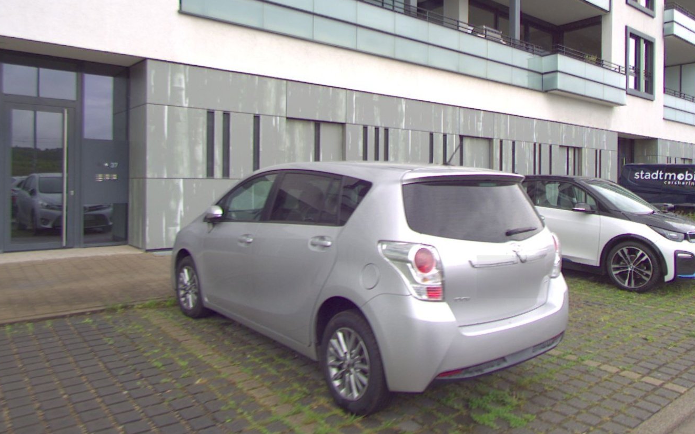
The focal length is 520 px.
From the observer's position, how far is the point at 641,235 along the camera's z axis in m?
7.02

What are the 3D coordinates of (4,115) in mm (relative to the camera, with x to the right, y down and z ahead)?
(-5601, -1619, 8778)

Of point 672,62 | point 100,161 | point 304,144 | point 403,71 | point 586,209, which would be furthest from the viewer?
point 672,62

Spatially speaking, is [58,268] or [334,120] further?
[334,120]

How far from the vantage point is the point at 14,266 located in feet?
26.4

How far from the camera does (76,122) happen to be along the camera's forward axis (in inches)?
371

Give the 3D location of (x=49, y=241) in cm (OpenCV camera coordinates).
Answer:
(-514, 40, 937)

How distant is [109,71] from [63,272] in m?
4.18

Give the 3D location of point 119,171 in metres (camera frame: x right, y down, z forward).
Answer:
(-4.23, -0.84, 9.91)

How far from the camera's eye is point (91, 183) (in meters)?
9.64

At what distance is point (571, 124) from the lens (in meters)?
17.6

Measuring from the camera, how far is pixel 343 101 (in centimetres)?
1161

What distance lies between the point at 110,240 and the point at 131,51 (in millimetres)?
4140

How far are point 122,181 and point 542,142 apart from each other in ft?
41.1

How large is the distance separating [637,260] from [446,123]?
24.4 ft

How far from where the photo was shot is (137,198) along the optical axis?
962 centimetres

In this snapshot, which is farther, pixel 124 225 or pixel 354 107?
pixel 354 107

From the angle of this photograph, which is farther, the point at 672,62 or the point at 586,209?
the point at 672,62

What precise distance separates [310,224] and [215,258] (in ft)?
5.13

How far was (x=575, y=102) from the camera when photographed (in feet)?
58.1

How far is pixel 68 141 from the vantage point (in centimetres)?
934

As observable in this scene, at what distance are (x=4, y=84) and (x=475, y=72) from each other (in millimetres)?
11101

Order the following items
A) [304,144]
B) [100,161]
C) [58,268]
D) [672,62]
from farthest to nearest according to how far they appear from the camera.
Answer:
[672,62]
[304,144]
[100,161]
[58,268]
